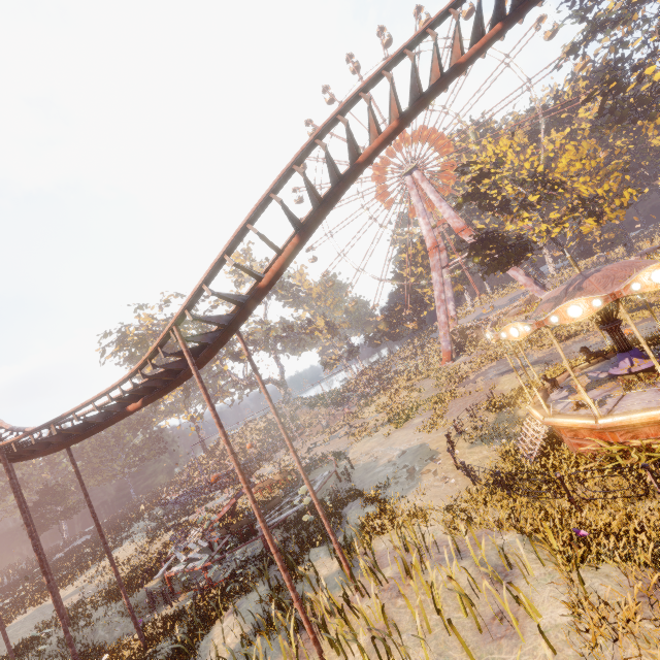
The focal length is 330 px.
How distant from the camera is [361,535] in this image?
12.8 meters

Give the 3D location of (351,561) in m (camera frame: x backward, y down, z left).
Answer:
(-11.82, 8.29, -0.76)

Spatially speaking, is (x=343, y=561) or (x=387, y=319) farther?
(x=387, y=319)

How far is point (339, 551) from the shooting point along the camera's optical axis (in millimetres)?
10141

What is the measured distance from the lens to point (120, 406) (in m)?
13.0

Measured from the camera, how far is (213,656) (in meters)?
11.0

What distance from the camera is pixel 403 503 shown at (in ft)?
47.2

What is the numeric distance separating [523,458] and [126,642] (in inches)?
722

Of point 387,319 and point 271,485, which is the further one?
point 387,319

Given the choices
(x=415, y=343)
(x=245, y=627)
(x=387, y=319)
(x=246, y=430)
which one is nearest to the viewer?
(x=245, y=627)

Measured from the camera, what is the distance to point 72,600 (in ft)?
74.5

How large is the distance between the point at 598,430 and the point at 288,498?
629 inches

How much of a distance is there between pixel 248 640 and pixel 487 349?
39.5 meters

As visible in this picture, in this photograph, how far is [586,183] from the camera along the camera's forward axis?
28.8 m

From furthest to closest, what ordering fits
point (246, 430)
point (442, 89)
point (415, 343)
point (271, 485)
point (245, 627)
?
point (415, 343)
point (246, 430)
point (271, 485)
point (245, 627)
point (442, 89)

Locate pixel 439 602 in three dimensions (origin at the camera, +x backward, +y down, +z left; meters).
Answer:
(-7.80, 6.45, -2.60)

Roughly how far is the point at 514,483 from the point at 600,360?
29.2 ft

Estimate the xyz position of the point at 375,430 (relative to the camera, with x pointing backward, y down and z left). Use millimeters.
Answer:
(-28969, 8826, -4028)

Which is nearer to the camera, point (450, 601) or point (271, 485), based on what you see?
point (450, 601)

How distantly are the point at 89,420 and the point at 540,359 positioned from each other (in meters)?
30.7

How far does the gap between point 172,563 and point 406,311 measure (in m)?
42.4

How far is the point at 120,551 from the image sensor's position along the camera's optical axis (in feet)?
92.1

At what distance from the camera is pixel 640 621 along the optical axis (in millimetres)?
5168
